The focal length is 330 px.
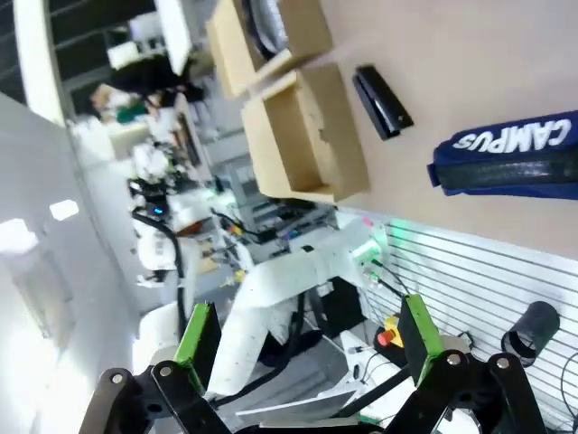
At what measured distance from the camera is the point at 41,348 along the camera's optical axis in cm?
185.7

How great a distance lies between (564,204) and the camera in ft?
0.898

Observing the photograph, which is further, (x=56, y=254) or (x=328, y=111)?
(x=56, y=254)

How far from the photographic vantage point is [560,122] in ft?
0.760

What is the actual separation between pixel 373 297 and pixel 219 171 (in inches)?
68.27

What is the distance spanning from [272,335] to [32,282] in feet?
7.150

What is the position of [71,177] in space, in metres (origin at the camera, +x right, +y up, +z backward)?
(-3.461, 0.732, -4.426)

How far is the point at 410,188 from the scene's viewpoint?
0.512 meters

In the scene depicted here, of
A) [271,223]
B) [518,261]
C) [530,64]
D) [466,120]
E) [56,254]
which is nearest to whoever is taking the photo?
[530,64]

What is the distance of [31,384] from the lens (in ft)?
4.910

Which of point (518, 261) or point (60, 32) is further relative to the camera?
point (60, 32)

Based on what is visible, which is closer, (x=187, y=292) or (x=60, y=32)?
(x=187, y=292)

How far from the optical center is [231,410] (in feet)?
10.366

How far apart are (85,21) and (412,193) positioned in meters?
6.363

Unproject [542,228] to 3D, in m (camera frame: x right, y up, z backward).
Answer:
(0.301, -0.005, -0.310)

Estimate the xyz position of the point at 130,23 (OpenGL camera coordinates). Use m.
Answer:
(-2.745, 3.454, -4.501)

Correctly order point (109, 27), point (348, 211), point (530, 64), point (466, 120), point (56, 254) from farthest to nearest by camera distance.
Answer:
1. point (109, 27)
2. point (56, 254)
3. point (348, 211)
4. point (466, 120)
5. point (530, 64)

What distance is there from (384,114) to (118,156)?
579.9 cm

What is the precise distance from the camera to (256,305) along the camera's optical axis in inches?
30.80

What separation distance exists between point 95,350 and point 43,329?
1.039m

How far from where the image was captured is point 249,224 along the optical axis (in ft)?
7.537

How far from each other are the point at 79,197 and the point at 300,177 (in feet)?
16.818

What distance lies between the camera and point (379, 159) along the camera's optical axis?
1.814ft
